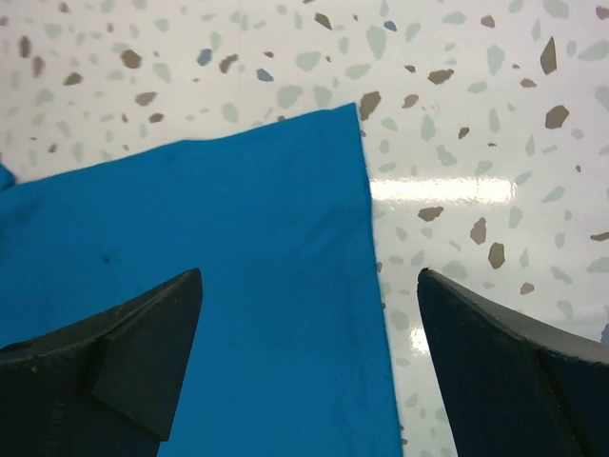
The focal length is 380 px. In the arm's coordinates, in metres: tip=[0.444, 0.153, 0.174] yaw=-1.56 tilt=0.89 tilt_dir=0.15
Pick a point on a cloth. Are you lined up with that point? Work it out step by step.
Cloth: at (263, 208)
Going straight down, the gripper lands at: (343, 255)
Gap right in the image: about -0.069 m
Gap up in the image: about 0.040 m
Image right, in the arm's axes = (cos(yaw), sin(yaw)) = (cos(-1.56), sin(-1.56)) = (0.011, -1.000)
Image up, in the arm's axes = (-sin(yaw), cos(yaw)) = (1.000, 0.011)
Move = gap right * image right + gap up * image up = -0.069 * (0.011, -1.000) + 0.040 * (1.000, 0.011) = (0.039, 0.069) m
Target = tip + move = (0.444, 0.153) + (0.039, 0.069) = (0.483, 0.222) m
Distance to move = sqrt(0.039^2 + 0.069^2) = 0.079 m
Lined up (within 0.02 m)? 0.079 >= 0.02, so no
